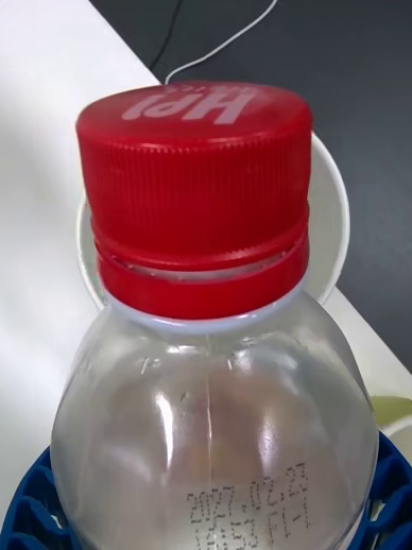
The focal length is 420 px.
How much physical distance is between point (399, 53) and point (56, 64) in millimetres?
1129

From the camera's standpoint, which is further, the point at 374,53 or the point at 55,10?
the point at 374,53

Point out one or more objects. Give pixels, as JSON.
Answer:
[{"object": "red cap", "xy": [194, 192]}, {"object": "plastic bottle", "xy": [211, 378]}]

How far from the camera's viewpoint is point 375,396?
1.587 ft

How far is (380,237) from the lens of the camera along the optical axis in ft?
3.981

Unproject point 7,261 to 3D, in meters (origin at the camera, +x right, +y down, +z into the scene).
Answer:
(-0.280, -0.019, 0.597)

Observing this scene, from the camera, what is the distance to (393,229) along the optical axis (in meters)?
1.209

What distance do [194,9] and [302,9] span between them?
14.59 inches

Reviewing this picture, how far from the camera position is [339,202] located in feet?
0.993

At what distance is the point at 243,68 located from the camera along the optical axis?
4.525 ft

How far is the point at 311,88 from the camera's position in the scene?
1324 millimetres

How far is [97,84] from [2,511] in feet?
1.959

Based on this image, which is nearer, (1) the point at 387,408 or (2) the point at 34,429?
(1) the point at 387,408

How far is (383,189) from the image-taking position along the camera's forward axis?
48.54 inches

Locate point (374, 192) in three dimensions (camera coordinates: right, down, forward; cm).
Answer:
(50.6, -24.7, 123.7)

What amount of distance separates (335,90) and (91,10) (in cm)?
90.9

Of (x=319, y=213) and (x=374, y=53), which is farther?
(x=374, y=53)

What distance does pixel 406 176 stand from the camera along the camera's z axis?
1225 millimetres
